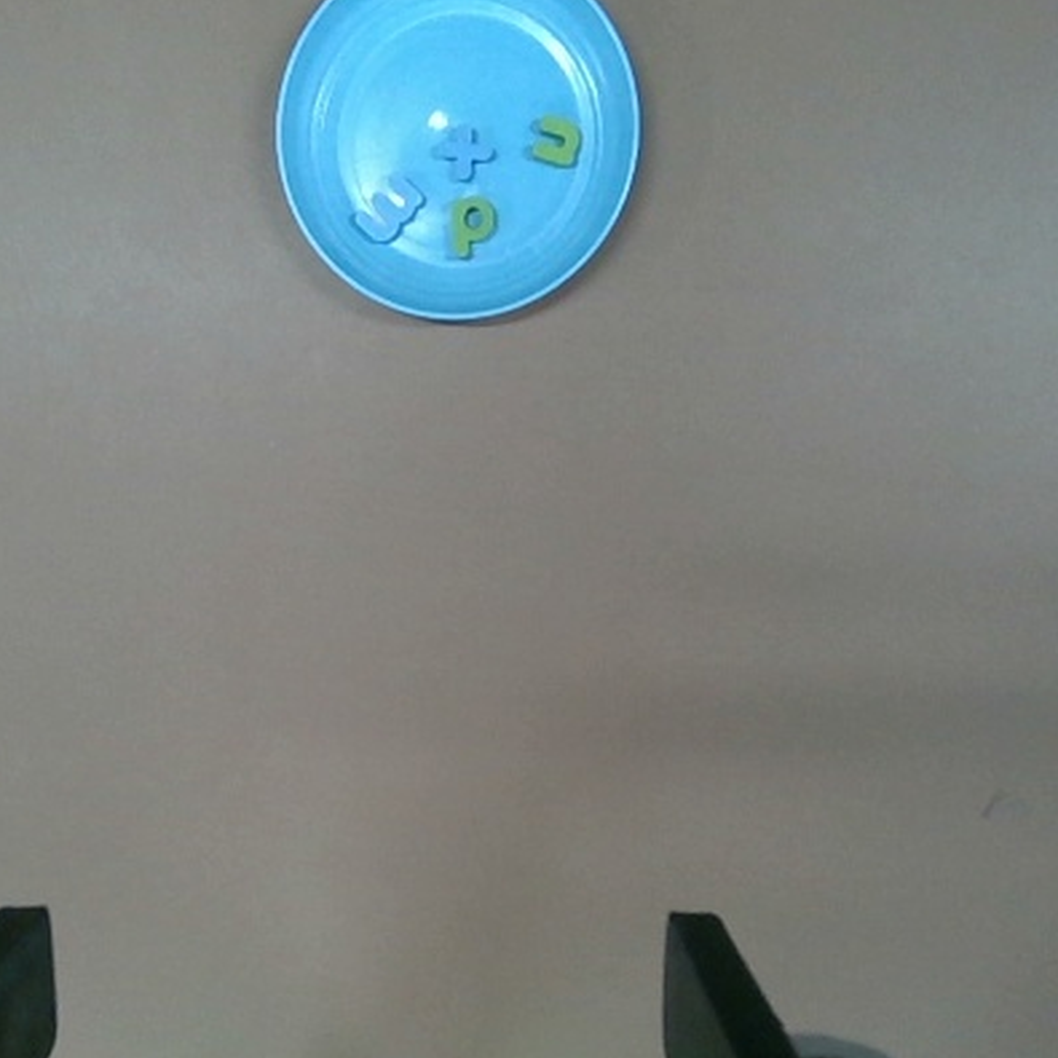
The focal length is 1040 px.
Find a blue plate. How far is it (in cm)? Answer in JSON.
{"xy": [459, 111], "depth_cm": 58.3}
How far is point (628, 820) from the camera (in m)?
0.657
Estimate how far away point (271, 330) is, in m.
0.615
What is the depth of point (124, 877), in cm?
68.2
